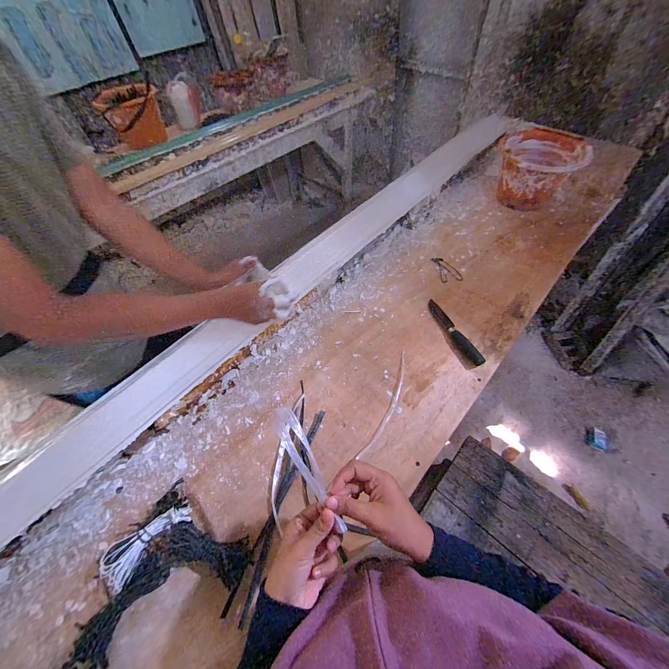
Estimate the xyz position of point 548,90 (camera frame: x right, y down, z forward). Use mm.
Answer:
(944, -1075, 1258)

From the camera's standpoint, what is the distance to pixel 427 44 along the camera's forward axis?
1458 mm

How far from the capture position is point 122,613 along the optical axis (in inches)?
16.83

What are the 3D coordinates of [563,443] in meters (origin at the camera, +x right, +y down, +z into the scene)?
(1.014, 0.484, 1.269)

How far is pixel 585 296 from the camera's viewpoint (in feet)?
4.606

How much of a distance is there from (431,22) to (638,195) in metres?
1.239

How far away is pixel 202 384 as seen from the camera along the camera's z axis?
602 mm

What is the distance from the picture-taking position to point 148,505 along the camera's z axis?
51.3 centimetres

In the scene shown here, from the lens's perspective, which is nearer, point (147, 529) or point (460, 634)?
point (460, 634)

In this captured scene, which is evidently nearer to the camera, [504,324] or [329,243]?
[504,324]

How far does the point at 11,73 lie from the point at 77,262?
0.297 m

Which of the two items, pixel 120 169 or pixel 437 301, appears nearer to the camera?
pixel 437 301

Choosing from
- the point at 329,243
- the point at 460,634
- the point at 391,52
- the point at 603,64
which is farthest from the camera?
the point at 391,52

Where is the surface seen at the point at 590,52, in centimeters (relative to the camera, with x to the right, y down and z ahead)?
(98.4, -108.4, 109.9)

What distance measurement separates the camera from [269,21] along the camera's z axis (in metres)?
1.672

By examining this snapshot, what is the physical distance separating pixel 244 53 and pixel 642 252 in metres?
2.018

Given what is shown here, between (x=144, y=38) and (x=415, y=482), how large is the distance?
2337 mm

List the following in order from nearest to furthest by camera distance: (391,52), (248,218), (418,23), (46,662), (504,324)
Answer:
(46,662) → (504,324) → (418,23) → (391,52) → (248,218)

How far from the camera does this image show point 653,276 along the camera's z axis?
1.116 meters

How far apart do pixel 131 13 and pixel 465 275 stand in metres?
2.056

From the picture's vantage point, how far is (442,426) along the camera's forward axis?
0.569m

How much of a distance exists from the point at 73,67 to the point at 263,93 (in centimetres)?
88.7

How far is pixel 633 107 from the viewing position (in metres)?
1.047
